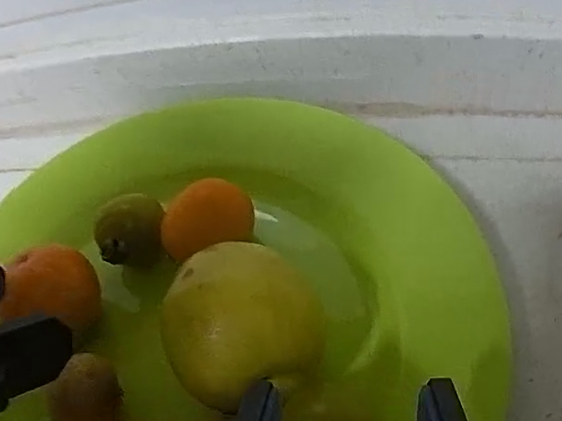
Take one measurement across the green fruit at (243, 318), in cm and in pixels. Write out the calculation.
True span ≈ 4.6 cm
Endpoints: (166, 353), (312, 289)
Span in pixels = √((312 - 166)² + (353 - 289)²) = 159 px
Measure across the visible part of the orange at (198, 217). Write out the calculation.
True span ≈ 3.4 cm
Endpoints: (160, 230), (251, 200)
Span in pixels = √((251 - 160)² + (230 - 200)²) = 96 px
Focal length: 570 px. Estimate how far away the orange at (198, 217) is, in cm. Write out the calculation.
Depth = focal length · true span / span in pixels = 570 · 3.4 / 96 = 20.2 cm
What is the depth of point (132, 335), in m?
0.198
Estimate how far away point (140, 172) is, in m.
0.232
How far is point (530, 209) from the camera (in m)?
0.226
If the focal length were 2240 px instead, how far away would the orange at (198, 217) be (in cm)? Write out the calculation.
Depth = focal length · true span / span in pixels = 2240 · 3.4 / 96 = 79.3 cm
